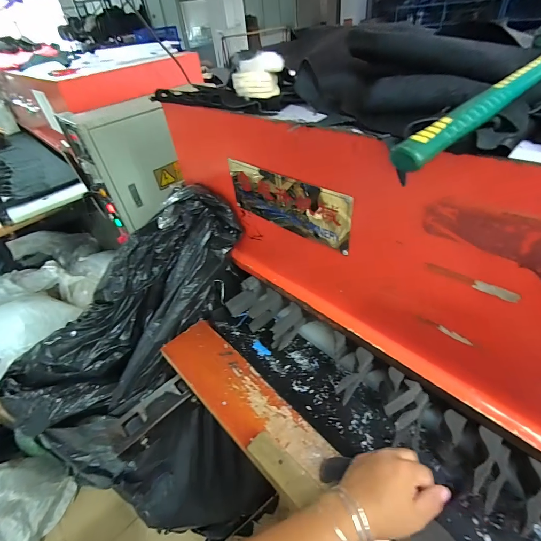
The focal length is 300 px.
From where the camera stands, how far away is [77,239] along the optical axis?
235.8 centimetres

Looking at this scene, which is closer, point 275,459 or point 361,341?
point 275,459

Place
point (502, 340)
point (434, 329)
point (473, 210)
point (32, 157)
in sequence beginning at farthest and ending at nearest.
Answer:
point (32, 157)
point (434, 329)
point (502, 340)
point (473, 210)

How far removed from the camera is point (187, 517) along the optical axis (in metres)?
0.961

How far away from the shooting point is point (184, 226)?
0.658 meters

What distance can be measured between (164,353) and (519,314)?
63.5cm

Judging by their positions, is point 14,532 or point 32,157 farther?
point 32,157

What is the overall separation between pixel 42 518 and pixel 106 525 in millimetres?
244

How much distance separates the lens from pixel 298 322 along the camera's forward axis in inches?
25.26

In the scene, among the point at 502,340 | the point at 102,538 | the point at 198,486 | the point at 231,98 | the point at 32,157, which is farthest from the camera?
the point at 32,157

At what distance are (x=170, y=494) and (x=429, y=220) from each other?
1.042m

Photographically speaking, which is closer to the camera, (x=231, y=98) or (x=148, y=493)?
(x=231, y=98)

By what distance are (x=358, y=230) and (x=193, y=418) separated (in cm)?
69.1

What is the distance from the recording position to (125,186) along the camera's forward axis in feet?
3.367

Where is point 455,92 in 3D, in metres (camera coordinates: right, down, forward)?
(0.209, -0.201, 0.339)

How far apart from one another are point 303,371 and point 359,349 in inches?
5.46

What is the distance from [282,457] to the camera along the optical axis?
0.454 meters

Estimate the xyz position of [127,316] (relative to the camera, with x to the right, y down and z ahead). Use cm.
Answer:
(-39.3, 12.8, 83.5)

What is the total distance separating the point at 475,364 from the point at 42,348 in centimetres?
101.8

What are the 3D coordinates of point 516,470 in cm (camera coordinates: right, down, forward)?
(34.0, 27.7, 42.4)

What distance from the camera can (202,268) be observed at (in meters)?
0.662

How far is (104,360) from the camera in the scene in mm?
854

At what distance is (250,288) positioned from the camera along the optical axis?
0.697 meters
